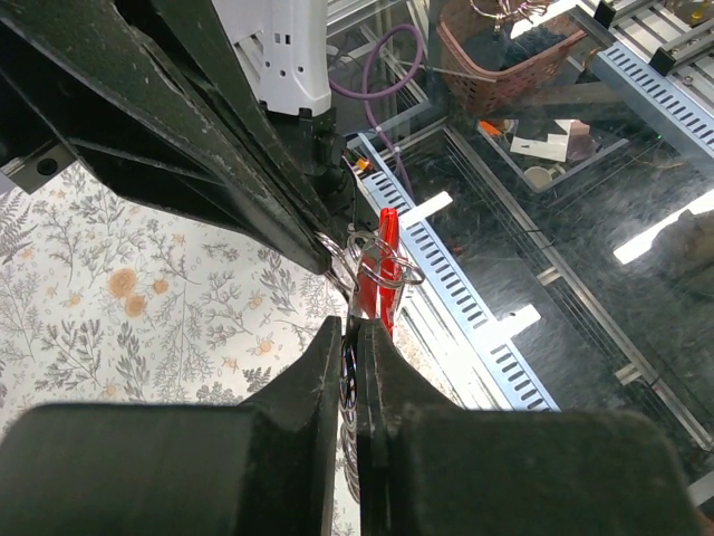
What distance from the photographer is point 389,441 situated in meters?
0.04

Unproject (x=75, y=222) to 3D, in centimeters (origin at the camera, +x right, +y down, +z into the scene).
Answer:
(-40.1, -7.2, 60.5)

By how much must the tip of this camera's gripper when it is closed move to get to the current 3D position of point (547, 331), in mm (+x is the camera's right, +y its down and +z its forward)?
(208, 43, 321)

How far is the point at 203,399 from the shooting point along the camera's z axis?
492 millimetres

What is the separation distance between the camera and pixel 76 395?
20.19 inches

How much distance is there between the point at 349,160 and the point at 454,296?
0.23 meters

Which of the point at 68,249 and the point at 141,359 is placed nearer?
the point at 141,359

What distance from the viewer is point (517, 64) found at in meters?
0.61

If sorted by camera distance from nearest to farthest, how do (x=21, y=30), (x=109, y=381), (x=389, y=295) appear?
(x=21, y=30) → (x=389, y=295) → (x=109, y=381)

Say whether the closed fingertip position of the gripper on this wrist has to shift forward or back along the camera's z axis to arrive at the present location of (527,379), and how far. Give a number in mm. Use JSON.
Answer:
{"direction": "forward", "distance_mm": 306}

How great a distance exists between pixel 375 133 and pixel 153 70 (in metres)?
0.53

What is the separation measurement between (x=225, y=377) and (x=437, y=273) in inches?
10.78

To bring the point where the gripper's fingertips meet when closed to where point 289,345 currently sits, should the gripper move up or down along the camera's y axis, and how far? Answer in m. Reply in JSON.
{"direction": "down", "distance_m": 0.064}

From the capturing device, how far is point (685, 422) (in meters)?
0.42

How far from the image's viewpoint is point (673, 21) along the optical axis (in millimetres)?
598

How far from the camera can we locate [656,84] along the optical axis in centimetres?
56.6

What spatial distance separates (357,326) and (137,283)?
20.18 inches

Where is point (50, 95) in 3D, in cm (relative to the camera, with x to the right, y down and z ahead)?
(-7.9, -4.6, 11.0)

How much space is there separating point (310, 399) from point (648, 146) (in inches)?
24.19

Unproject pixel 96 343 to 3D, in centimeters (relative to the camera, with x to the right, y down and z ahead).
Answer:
(-32.7, 8.6, 53.4)

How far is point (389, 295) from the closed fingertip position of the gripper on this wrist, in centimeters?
2.2

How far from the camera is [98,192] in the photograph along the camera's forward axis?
61.8 cm

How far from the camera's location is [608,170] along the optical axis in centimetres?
53.1

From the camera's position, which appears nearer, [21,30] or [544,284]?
[21,30]

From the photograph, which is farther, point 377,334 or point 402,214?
point 402,214

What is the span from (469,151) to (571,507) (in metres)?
0.58

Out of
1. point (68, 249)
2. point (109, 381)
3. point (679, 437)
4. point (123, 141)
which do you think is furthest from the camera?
point (68, 249)
